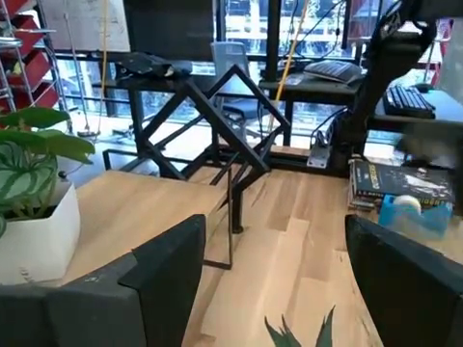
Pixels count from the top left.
The tool-frame vertical offset from the gripper line to the white pot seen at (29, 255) comes out to 11 cm down.
The side-to-side move that centers the gripper on the white pot is 22 cm left.
Measured at the fingertips, my distance to the small potted plant seen at (16, 232) is 29 cm.
